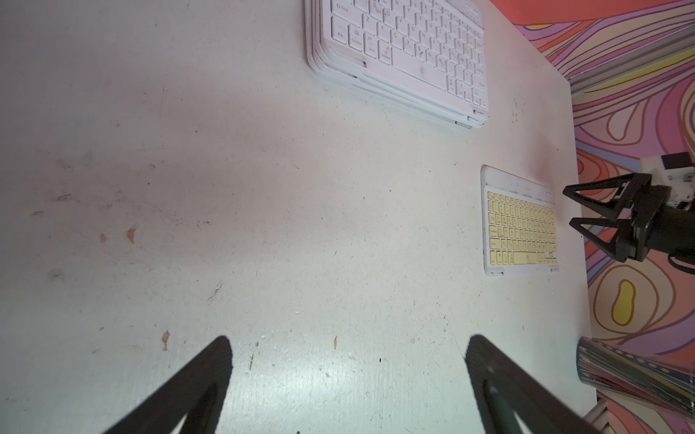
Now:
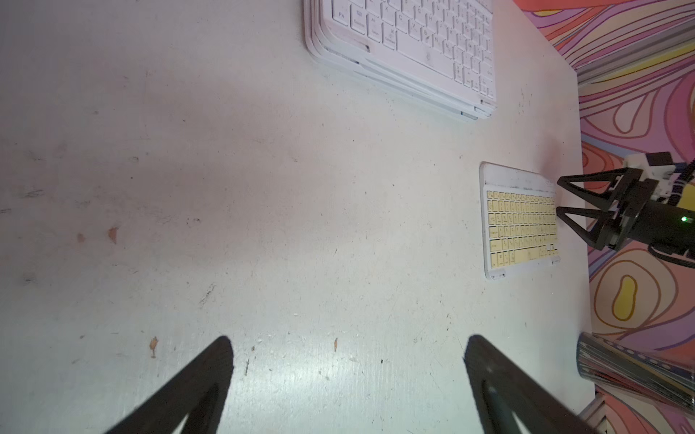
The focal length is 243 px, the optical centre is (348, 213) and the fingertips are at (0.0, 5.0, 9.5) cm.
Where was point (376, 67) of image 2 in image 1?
[373, 80]
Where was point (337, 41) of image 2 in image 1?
[336, 58]
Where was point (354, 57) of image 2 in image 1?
[352, 72]
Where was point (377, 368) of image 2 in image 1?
[376, 366]
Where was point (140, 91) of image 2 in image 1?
[157, 105]
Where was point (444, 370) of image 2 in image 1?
[442, 370]
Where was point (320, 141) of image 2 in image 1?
[320, 149]
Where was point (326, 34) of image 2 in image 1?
[326, 52]
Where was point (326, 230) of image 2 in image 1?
[326, 233]
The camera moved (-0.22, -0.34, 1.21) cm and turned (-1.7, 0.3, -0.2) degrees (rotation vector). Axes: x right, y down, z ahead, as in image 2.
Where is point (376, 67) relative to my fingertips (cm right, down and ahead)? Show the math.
In image 1: (373, 80)
Lens distortion: small
Corrected for the turn = (373, 80) rotated by (1.7, -0.3, 0.2) degrees = (373, 71)
Parallax in y = 71 - 67 = 4 px, too small to triangulate
Depth by eye ~ 21.5 cm
Right of the camera ~ 2.5 cm
Down from the camera ~ -12.1 cm
From the fingertips = (right, down, depth) - fingertips = (2.5, -12.1, 21.5) - (0.0, 5.0, 9.5) = (2.5, -17.1, 12.0) cm
Would closing now pinch that exact spot? no
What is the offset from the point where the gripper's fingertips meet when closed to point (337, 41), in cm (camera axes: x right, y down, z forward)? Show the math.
In image 1: (336, 58)
Lens distortion: small
Corrected for the turn = (336, 58) rotated by (1.7, -0.3, 0.2) degrees = (335, 48)
Parallax in y = 48 - 41 = 7 px, too small to triangulate
Depth by eye ~ 18.9 cm
Right of the camera ~ -0.8 cm
Down from the camera ~ -12.5 cm
From the fingertips = (right, down, depth) - fingertips = (-0.8, -12.5, 18.9) - (0.0, 5.0, 9.5) = (-0.8, -17.5, 9.4) cm
Would closing now pinch that exact spot? no
